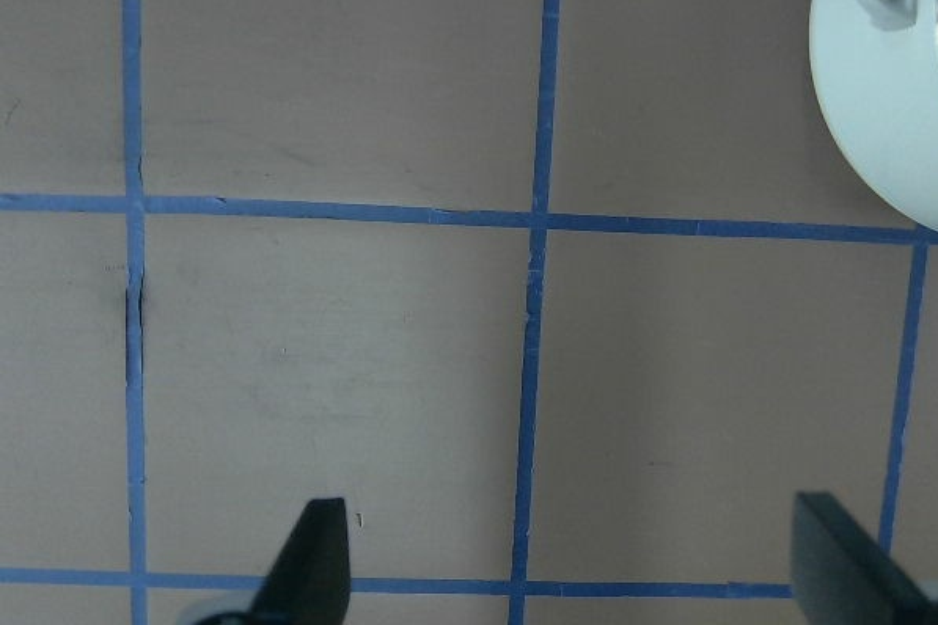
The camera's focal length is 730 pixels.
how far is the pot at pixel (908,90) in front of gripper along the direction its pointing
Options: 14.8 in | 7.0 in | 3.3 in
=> 7.0 in
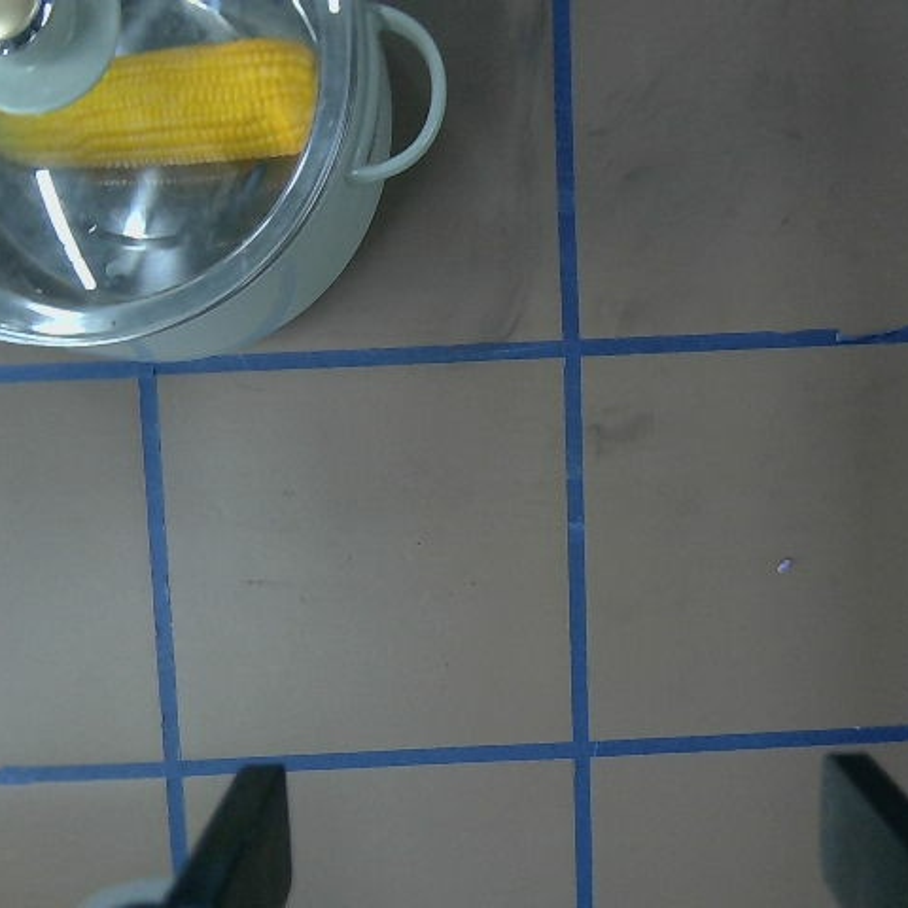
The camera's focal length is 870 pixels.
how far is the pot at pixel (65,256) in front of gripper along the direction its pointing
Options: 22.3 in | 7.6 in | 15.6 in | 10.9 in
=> 10.9 in
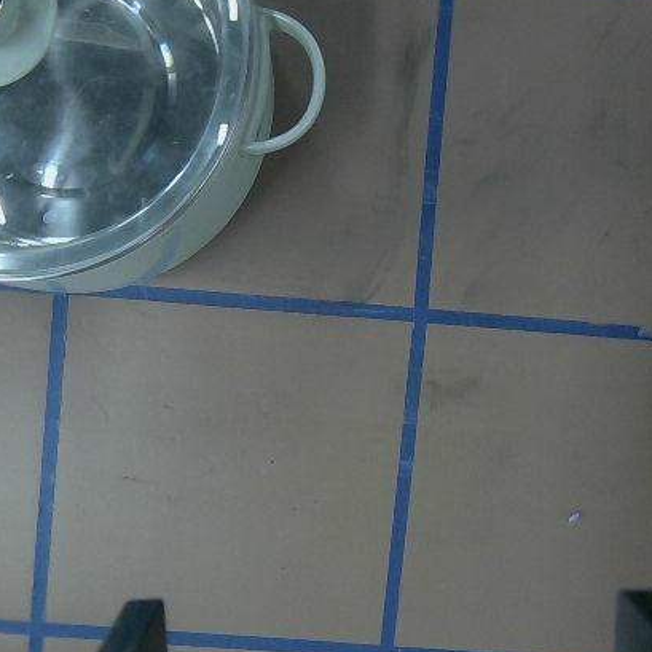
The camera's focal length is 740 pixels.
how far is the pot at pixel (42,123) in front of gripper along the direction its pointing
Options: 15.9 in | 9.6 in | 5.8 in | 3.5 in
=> 9.6 in
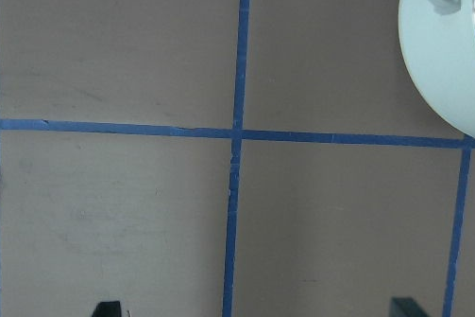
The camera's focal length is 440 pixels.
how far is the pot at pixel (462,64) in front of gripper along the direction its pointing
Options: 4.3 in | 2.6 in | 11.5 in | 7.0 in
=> 7.0 in
